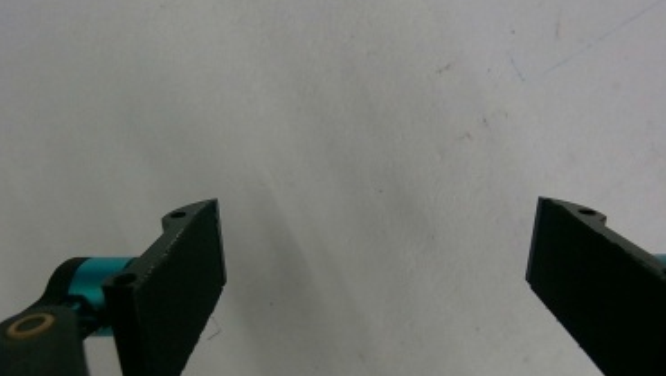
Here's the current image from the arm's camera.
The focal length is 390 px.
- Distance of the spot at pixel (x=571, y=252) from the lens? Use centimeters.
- 8.6 cm
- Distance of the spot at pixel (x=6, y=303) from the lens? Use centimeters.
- 13.0 cm
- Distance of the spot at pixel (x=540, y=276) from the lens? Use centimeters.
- 9.9 cm
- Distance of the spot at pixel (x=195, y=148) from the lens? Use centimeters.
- 14.1 cm
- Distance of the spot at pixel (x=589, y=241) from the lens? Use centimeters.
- 8.0 cm
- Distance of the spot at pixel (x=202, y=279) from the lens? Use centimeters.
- 8.7 cm
